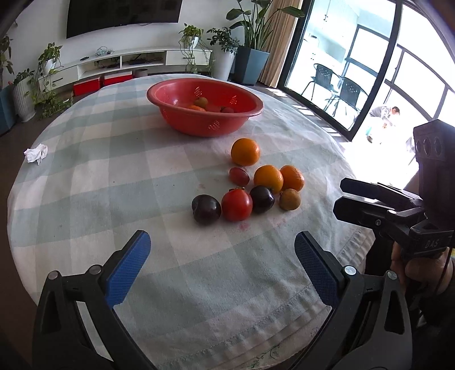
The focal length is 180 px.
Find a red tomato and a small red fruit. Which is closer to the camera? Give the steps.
Red tomato: at (236, 204), depth ≈ 17.1 cm
Small red fruit: at (238, 176), depth ≈ 21.6 cm
Compare the depths: 17.1 < 21.6
Answer: red tomato
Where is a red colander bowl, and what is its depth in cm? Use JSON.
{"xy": [257, 103], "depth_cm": 28.1}
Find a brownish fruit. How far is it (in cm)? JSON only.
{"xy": [289, 199], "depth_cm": 19.6}
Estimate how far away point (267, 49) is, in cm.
207.6
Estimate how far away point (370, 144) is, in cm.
203.8
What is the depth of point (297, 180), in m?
0.21
